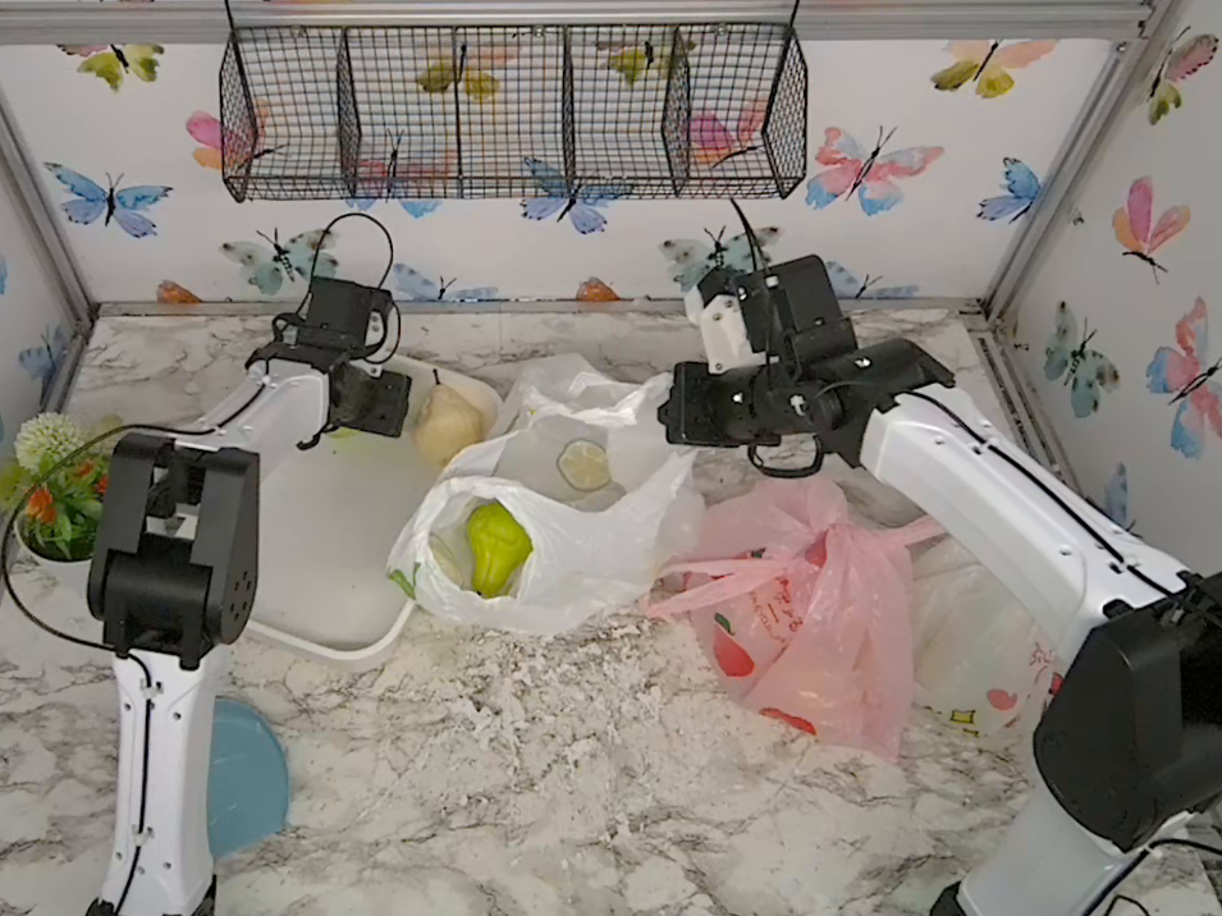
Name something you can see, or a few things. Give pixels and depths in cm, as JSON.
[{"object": "black wire mesh basket", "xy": [305, 101], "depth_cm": 100.2}]
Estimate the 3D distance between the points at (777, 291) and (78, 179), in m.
0.836
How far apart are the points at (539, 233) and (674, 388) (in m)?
0.462
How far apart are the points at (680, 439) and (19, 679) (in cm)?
66.4
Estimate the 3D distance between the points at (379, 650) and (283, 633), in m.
0.089
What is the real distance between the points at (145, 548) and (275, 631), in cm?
28.1
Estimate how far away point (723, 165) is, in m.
1.124
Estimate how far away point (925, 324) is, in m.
1.218
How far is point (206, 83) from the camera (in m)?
0.895
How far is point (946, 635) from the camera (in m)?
0.867
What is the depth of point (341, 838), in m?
0.834
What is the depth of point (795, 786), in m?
0.861
